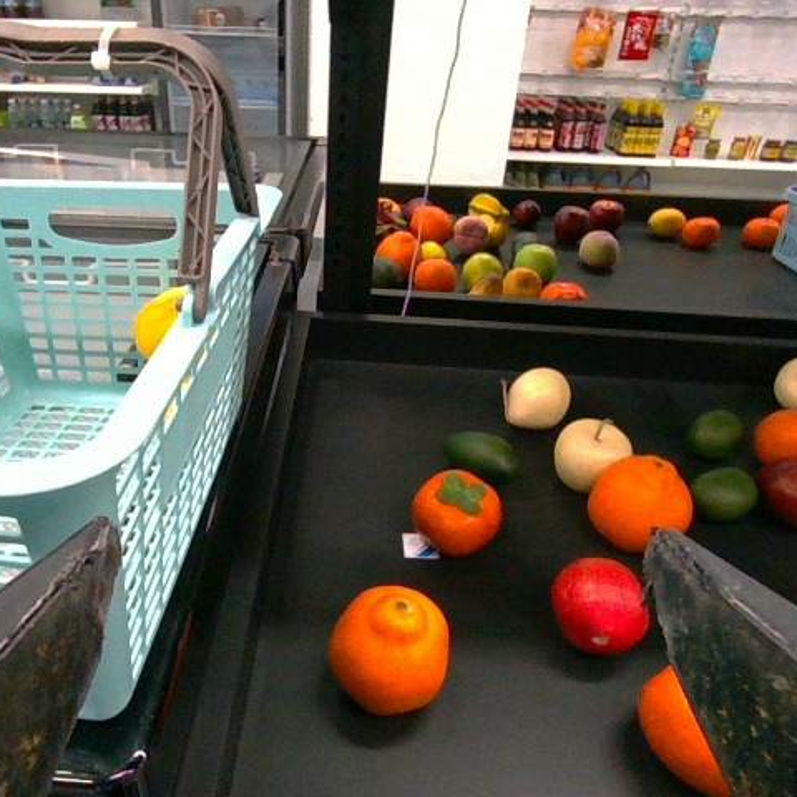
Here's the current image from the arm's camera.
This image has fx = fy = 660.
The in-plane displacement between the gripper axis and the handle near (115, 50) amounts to one hundred two millimetres left and sixty millimetres up.
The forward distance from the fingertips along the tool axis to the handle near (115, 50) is two hundred sixty-one millimetres.
